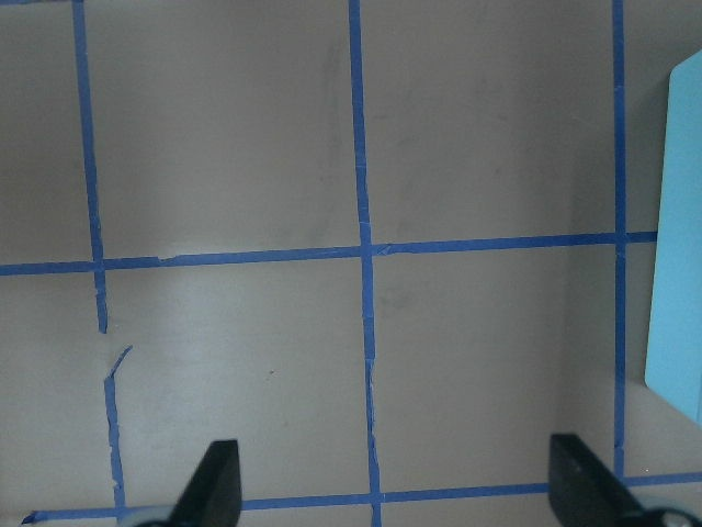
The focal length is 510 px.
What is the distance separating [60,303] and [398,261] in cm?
31.5

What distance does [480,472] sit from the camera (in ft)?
1.613

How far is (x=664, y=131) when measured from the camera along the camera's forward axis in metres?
0.464

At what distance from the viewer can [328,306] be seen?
1.552 ft

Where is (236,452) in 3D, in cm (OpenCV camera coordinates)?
(-3.4, 5.4, 14.2)

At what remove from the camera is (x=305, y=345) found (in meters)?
0.476

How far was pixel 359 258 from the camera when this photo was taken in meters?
0.469

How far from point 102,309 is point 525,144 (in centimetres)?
41.8

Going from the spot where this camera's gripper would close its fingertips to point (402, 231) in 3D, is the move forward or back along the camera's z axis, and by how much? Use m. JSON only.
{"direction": "forward", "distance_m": 0.308}

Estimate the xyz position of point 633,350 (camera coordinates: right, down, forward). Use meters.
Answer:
(0.263, 0.087, 0.483)

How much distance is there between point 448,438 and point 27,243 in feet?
1.416

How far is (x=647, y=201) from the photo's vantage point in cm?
47.0

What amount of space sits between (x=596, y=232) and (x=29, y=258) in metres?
0.524

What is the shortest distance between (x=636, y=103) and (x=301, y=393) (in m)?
0.410

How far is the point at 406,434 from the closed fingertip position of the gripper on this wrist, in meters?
0.346

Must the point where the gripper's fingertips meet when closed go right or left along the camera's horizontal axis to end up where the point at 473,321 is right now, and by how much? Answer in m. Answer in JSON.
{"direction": "right", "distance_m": 0.098}

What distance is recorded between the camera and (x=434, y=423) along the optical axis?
48.6cm

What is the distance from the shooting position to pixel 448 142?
461 millimetres

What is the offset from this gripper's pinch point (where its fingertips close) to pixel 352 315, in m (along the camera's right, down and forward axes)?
(-0.016, -0.008, 0.315)

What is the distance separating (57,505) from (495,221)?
0.498 meters

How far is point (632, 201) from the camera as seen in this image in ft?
1.541

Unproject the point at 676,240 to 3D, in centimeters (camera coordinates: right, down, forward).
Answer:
(28.0, -1.7, 44.5)
